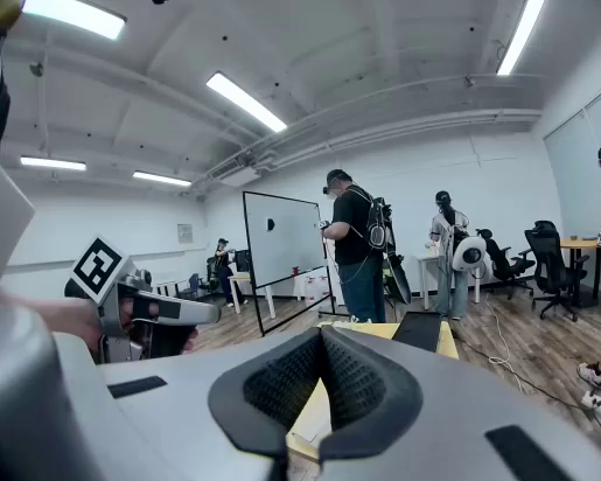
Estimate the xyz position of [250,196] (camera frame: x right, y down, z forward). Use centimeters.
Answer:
(-51.9, -44.6, 178.1)

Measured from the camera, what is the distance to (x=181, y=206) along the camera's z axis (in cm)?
494.2

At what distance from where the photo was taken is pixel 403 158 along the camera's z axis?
2.830 m

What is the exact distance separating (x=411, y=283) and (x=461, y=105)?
11.396 ft

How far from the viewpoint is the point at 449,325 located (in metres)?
1.579

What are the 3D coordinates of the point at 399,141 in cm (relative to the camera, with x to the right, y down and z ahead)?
(187.9, -193.0, 284.5)

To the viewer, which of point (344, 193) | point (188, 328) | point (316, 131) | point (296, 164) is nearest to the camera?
point (188, 328)

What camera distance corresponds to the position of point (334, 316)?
268.4 centimetres

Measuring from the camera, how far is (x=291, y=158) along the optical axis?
3.407 metres

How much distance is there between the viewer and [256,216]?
181.7 centimetres

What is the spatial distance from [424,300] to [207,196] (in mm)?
6504

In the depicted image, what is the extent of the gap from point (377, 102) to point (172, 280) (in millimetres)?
6360

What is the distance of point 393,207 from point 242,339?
3333 millimetres

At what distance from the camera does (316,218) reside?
254.9 cm

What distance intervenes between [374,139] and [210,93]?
112.22 inches

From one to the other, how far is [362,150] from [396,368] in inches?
152.06

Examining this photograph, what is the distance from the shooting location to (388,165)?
9.770 ft

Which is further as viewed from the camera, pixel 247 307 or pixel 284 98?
pixel 247 307

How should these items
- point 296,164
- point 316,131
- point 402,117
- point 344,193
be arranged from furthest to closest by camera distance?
point 296,164, point 316,131, point 402,117, point 344,193

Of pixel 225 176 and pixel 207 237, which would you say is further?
pixel 207 237

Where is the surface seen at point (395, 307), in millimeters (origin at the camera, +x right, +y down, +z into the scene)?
(1449, 1056, 2423)

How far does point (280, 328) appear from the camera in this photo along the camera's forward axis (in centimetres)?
261.1

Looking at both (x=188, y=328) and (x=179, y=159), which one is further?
(x=179, y=159)
